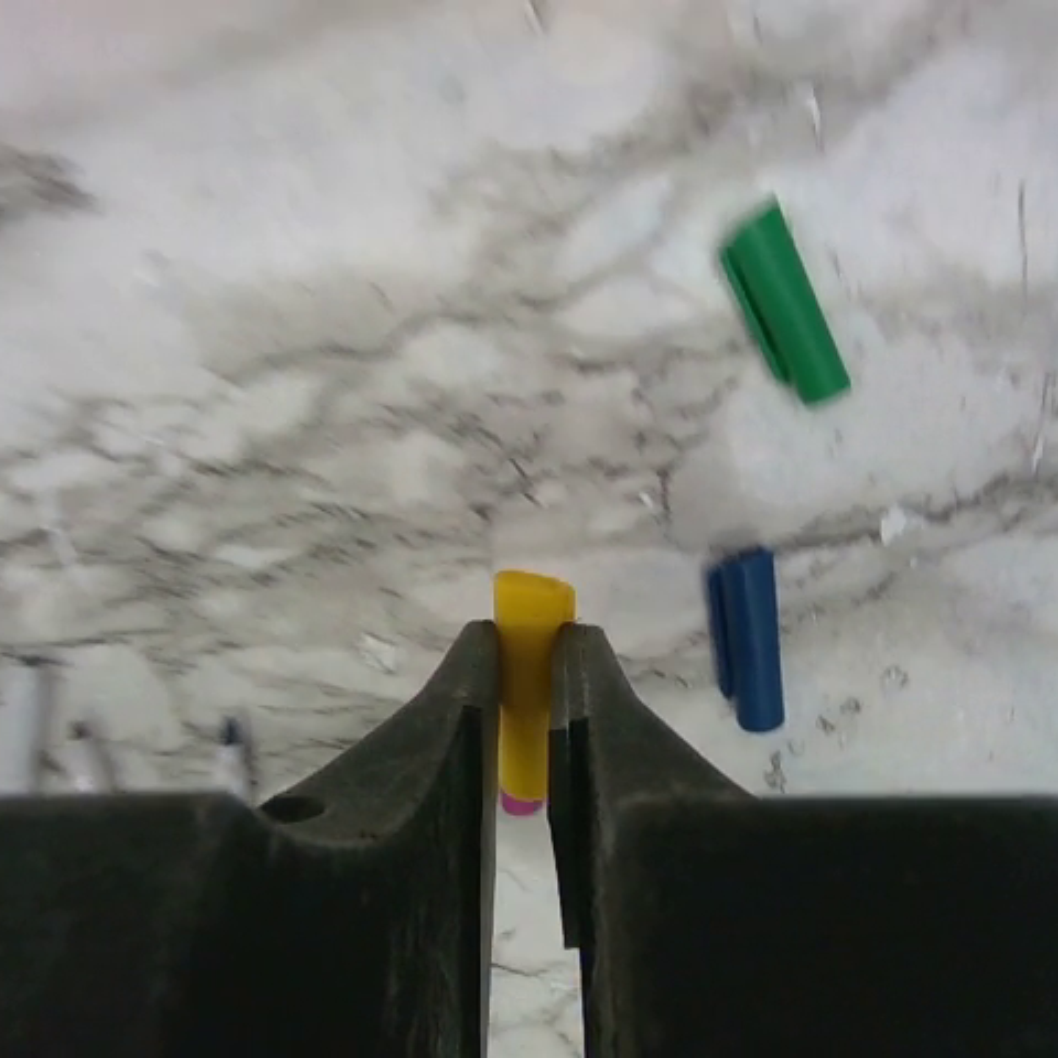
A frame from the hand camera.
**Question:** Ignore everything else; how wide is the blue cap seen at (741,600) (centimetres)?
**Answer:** approx. 1.5 cm

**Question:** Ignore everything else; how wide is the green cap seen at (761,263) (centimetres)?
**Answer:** approx. 1.5 cm

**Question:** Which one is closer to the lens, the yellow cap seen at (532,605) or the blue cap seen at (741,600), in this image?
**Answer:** the yellow cap

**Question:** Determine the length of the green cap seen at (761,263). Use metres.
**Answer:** approx. 0.039 m

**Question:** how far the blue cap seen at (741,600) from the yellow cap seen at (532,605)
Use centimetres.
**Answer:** approx. 6.6 cm

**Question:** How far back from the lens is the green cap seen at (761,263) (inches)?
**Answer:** approx. 6.8 in

